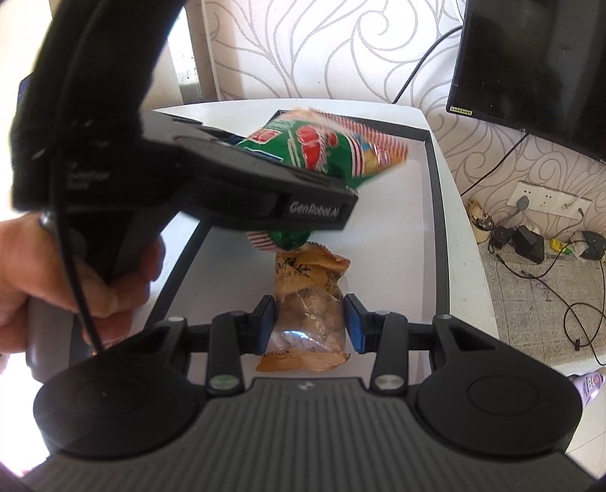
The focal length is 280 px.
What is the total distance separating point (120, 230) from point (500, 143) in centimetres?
68.6

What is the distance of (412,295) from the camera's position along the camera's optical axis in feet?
0.635

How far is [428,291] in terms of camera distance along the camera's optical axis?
192 mm

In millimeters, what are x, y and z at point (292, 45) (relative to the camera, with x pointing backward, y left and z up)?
(-437, 26, 345)

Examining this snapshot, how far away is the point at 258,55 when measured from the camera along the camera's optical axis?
0.460 metres

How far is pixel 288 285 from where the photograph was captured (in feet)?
0.428

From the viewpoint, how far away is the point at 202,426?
41mm

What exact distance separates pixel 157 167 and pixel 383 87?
1.703ft

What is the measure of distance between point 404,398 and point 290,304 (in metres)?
0.080

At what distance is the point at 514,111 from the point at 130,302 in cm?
57.7

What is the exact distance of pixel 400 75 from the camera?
1.473 ft

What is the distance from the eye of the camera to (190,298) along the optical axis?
18.5 cm

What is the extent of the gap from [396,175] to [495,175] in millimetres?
480

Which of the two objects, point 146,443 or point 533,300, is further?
point 533,300

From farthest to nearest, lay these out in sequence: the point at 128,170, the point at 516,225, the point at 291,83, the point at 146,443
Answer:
the point at 516,225 > the point at 291,83 > the point at 128,170 > the point at 146,443

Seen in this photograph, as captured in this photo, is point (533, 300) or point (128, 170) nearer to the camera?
point (128, 170)

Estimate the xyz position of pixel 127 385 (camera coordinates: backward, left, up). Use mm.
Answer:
(-47, 41, -35)

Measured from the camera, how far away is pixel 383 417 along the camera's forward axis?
4.5 cm

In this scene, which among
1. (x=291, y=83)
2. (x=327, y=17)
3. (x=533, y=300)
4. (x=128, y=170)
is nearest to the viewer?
(x=128, y=170)

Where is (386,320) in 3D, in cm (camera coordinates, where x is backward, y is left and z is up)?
(-8.9, -2.7, -3.0)

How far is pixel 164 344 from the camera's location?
0.218 feet

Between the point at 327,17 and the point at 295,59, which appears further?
the point at 295,59

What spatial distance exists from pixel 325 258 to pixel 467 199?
65.7 cm
